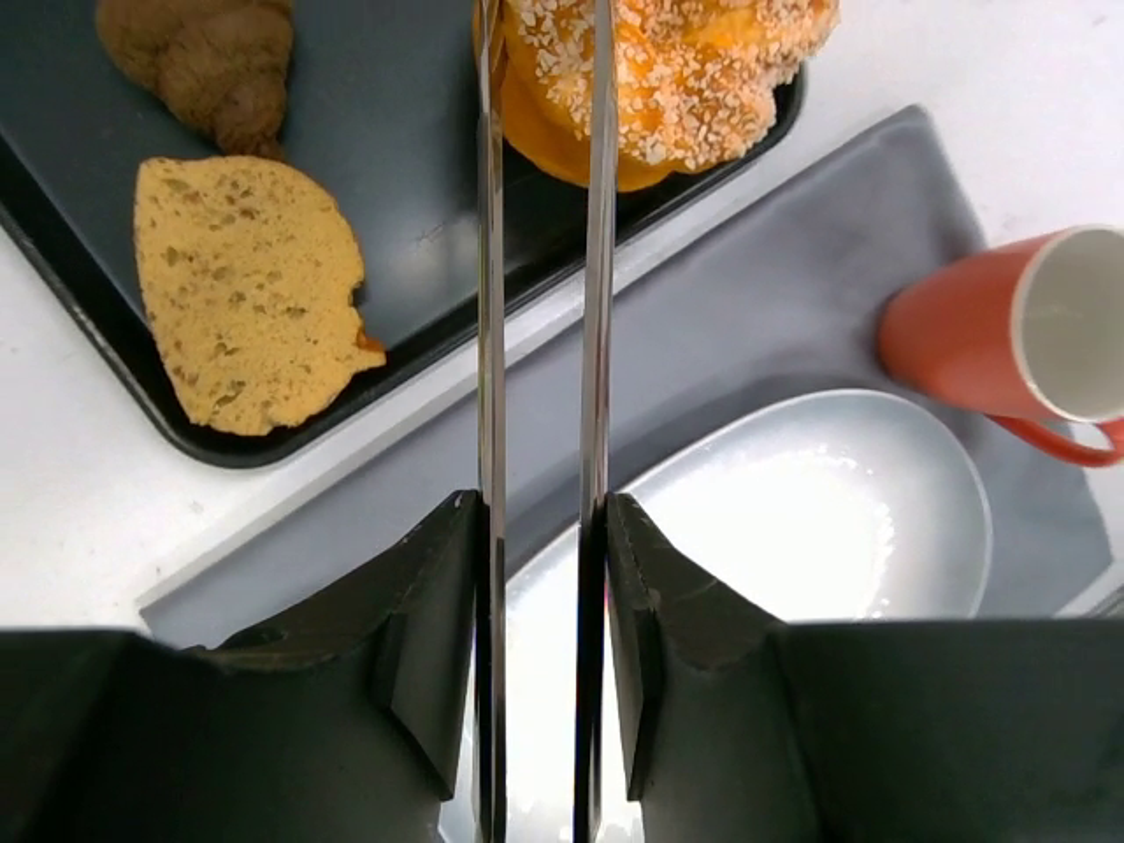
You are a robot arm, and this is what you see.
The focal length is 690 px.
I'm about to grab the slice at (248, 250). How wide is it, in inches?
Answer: 3.5 inches.
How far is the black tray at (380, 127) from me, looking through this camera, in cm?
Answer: 31.0 centimeters.
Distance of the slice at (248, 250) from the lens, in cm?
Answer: 27.4 centimeters.
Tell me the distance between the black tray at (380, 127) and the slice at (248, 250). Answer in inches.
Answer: 3.4 inches.
